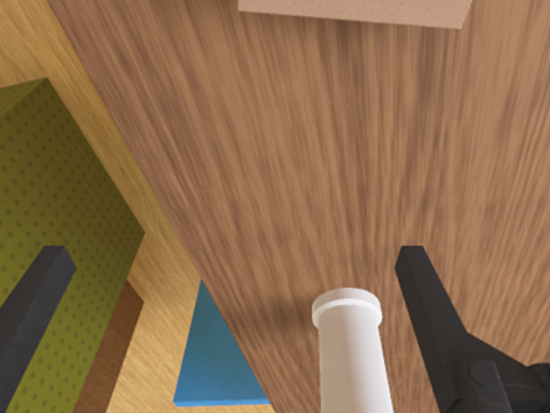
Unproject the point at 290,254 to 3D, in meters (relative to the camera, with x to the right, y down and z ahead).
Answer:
(0.018, 0.057, 0.445)

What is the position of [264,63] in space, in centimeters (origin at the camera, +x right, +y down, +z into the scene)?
(-0.9, -11.0, 30.0)

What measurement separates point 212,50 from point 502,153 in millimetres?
264

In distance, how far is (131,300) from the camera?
174.0 cm

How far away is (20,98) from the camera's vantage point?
3.295 ft

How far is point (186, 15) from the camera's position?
0.918 feet

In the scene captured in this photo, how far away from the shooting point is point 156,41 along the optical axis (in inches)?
11.51

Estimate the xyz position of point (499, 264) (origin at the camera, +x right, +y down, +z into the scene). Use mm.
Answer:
(258, 68, 441)

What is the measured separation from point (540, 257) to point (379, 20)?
348mm

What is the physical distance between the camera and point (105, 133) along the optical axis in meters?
1.23

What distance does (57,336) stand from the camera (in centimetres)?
99.0

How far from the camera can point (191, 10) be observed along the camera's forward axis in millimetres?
277

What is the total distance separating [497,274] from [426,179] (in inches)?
7.13

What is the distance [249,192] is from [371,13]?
20.2 cm

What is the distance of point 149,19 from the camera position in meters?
0.28

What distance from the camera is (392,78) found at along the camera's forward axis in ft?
1.00
